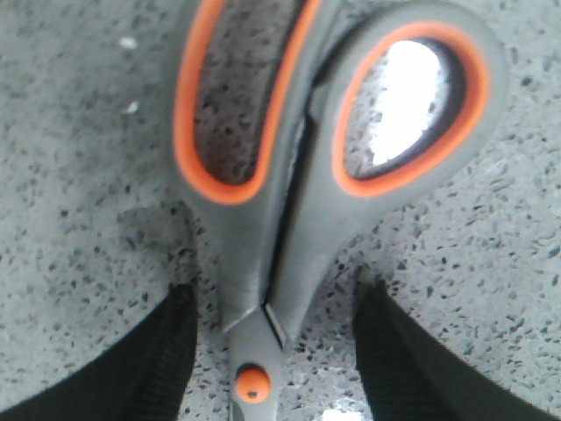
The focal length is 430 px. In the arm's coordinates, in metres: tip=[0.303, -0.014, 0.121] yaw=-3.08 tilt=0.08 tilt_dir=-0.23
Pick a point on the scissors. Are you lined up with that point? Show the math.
Scissors: pixel (288, 218)
Where the gripper would land: (280, 302)
Offset right in the image: about 0.000 m
Offset up in the image: about 0.024 m
Image right, in the arm's axes = (cos(yaw), sin(yaw)) = (cos(-3.08), sin(-3.08)) = (-0.998, -0.062)
Image up, in the arm's axes = (-sin(yaw), cos(yaw)) = (0.062, -0.998)
Move = offset right * image right + offset up * image up = 0.000 * (-0.998, -0.062) + 0.024 * (0.062, -0.998) = (0.001, -0.024) m
Target = tip + move = (0.303, -0.014) + (0.001, -0.024) = (0.304, -0.038) m
Distance to move = sqrt(0.001^2 + (-0.024)^2) = 0.024 m
Lined up (within 0.02 m)? 0.024 >= 0.02, so no
